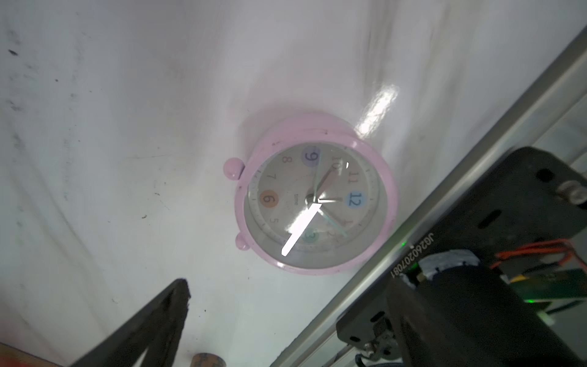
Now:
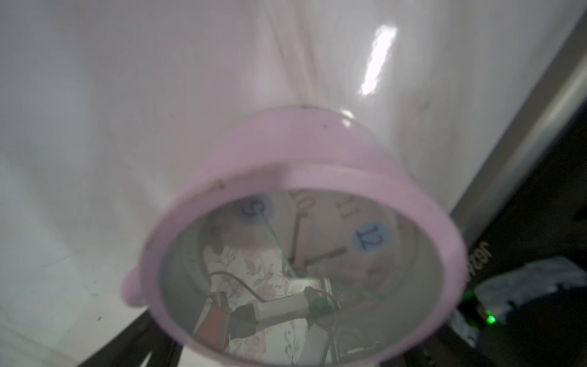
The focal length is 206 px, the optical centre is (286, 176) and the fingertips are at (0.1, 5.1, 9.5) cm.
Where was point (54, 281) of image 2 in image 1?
[131, 172]
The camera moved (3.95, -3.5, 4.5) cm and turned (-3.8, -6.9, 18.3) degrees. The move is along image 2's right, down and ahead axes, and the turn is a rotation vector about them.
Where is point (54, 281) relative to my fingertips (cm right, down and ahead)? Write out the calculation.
Same point in image 1: (131, 172)
Lens distortion: small
With the camera's turn undone = (131, 172) rotated by (3.8, 6.9, -18.3) degrees = (171, 201)
Parallax in x = 171 - 54 = 117 px
Pixels from centre = 171 - 286 = -115 px
Depth = (focal length × move right - pixels from centre × move ahead) / parallax = (206 × 3.95 - (-115) × 4.5) / 117 = (813.7 - (-517.5)) / 117 = 1331.2 / 117 = 11.4 cm
Right of the camera ≈ -12.9 cm
Down from the camera ≈ 5.5 cm
Offset = (right, down, depth) - fingertips = (-12.9, 5.5, 11.4) - (0.1, 5.1, 9.5) = (-13.0, 0.4, 1.9) cm
Between the fingers? no
